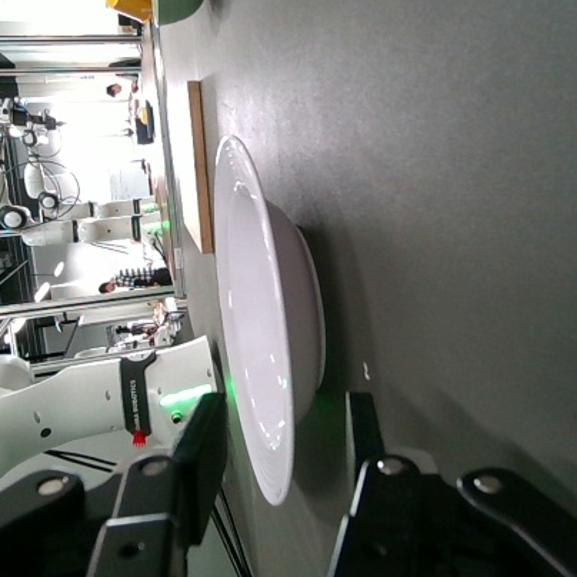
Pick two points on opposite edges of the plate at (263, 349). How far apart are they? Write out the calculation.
Real size ~ 14.7 cm
Edges: (252, 160), (292, 473)
Apparent size = sqrt((292 - 252)**2 + (473 - 160)**2) = 316 px
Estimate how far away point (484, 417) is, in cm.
15.8
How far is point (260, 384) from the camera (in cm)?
37.9
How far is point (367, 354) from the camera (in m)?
0.240
